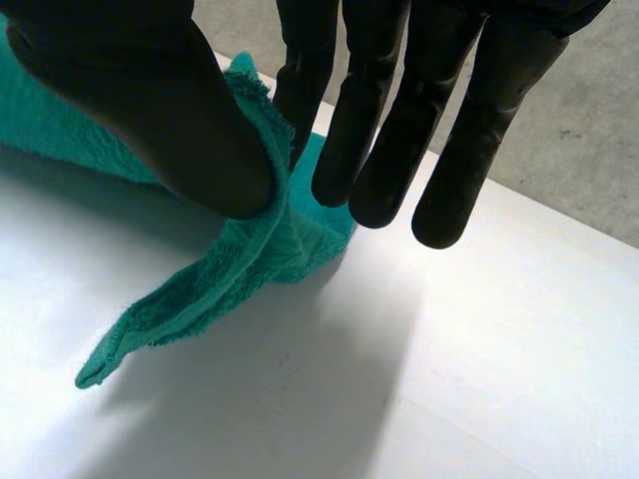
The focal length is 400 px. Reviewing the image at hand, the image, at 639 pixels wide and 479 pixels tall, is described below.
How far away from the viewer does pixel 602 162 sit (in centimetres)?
57.1

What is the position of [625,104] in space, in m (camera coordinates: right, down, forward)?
(0.427, -0.182, 0.538)

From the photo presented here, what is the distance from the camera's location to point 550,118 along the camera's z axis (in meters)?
0.58

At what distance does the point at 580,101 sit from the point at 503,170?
13.6 centimetres

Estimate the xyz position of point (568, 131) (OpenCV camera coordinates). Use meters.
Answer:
(0.372, -0.155, 0.574)

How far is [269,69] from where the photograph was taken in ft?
2.35

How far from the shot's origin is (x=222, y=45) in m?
0.73

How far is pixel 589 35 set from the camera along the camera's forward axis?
527 millimetres

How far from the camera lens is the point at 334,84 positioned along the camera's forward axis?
0.68 m

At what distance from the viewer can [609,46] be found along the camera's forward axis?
523mm

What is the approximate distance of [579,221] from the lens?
0.61m

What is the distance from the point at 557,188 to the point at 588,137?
0.08 meters

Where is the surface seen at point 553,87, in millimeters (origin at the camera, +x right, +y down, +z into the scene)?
(343, -215, 562)

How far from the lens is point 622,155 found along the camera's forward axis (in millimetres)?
559

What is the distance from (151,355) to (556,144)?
63.4 cm
